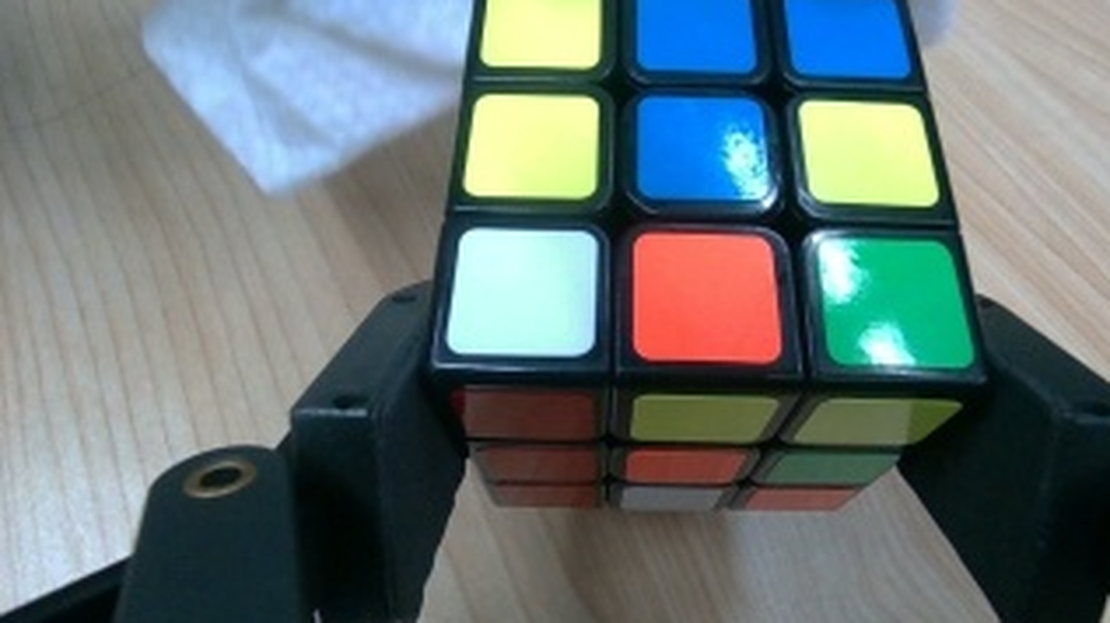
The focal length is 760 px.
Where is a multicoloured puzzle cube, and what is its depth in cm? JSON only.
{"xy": [705, 344], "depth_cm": 6.5}
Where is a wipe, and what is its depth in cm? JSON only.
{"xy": [302, 33], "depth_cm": 11.5}
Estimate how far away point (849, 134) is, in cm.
7.6
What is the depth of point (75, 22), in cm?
21.4
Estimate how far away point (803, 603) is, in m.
0.144
